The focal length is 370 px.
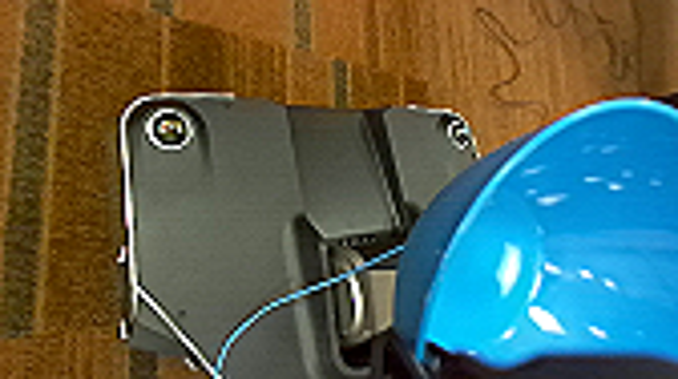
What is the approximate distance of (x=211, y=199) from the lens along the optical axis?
0.474 m

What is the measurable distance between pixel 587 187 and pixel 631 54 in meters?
2.512

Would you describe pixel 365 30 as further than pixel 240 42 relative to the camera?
Yes

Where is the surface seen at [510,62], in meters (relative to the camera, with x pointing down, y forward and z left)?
(-0.493, 1.415, -0.664)

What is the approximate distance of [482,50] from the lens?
133.0 centimetres

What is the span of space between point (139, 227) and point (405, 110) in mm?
494

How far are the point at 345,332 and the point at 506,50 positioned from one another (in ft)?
4.439

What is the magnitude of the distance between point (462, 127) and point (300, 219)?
0.434 meters

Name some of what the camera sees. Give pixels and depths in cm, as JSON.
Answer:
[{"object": "blue bowl", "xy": [567, 251], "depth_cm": 19.0}]

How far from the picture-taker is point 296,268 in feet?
1.560

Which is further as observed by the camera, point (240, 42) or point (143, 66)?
point (240, 42)

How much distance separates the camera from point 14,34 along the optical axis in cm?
63.7

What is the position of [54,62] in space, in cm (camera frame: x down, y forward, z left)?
(-23.0, 66.0, 51.4)

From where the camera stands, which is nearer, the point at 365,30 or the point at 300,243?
the point at 300,243

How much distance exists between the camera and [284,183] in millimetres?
513

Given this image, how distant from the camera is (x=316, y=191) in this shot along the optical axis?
599 mm

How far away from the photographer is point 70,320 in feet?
2.035

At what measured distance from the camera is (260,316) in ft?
1.458
